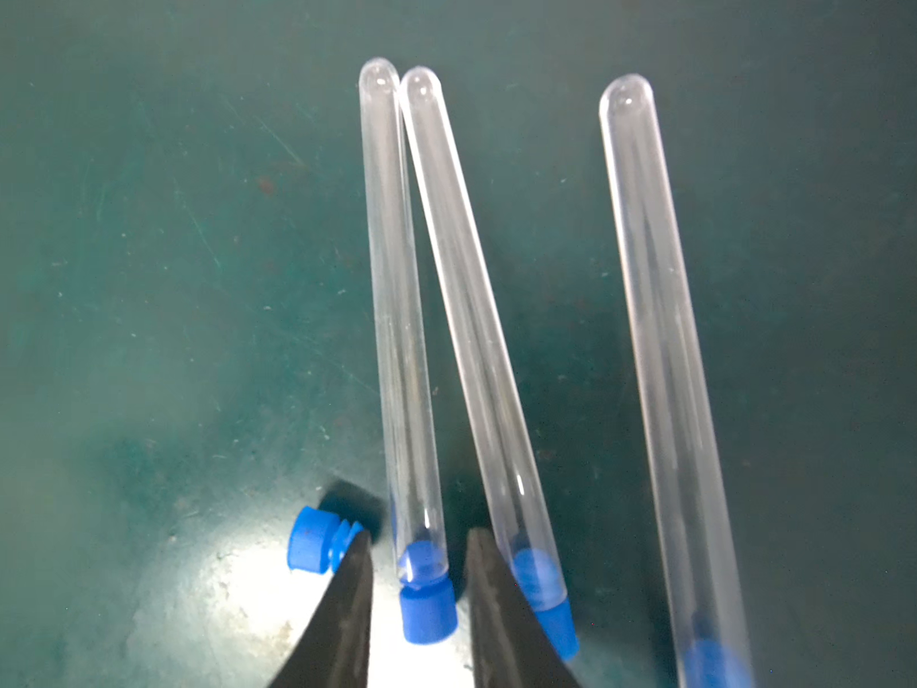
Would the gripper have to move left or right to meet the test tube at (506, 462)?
right
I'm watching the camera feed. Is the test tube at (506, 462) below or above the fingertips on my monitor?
above
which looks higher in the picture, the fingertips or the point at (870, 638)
the fingertips
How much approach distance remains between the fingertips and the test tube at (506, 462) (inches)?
0.9 in
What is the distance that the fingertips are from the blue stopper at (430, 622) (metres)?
0.023 m
